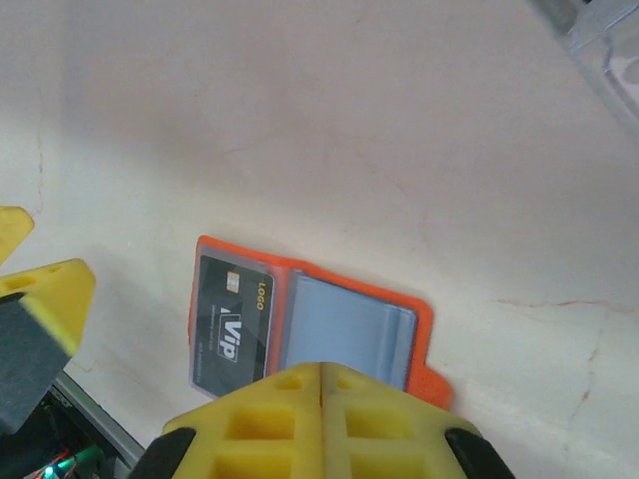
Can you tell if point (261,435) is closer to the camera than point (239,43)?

Yes.

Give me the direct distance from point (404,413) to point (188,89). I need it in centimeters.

Straight line: 24.7 cm.

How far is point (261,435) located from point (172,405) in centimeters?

I'd say 26.4 cm.

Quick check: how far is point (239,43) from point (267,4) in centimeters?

About 2.7 cm, straight-line.

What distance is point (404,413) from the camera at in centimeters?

Point (404,413) sits about 7.0 cm away.

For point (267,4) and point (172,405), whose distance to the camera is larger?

Point (172,405) lies farther out.

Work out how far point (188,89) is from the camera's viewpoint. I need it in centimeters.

Roughly 25.9 cm from the viewpoint.

